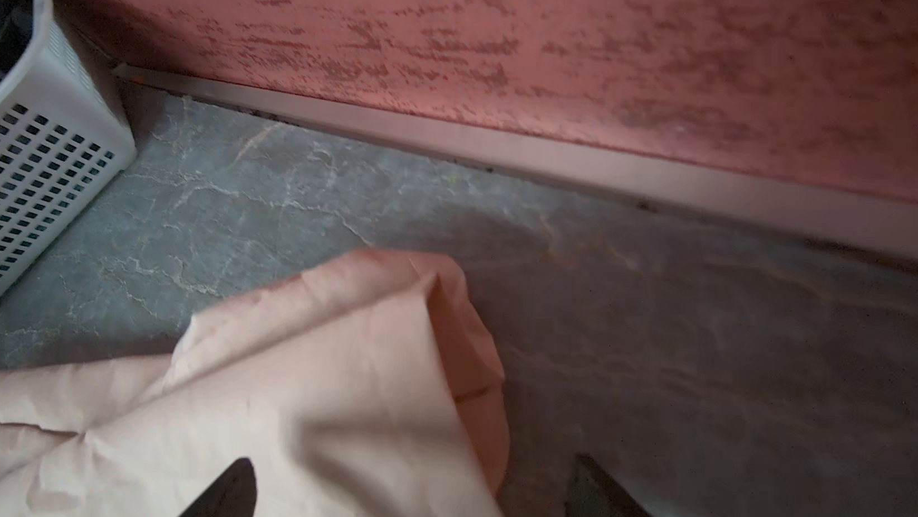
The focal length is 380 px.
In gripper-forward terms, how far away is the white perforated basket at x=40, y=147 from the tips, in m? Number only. 0.265
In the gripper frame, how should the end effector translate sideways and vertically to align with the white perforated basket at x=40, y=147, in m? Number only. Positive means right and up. (-0.301, 0.030)
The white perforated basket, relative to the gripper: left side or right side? left
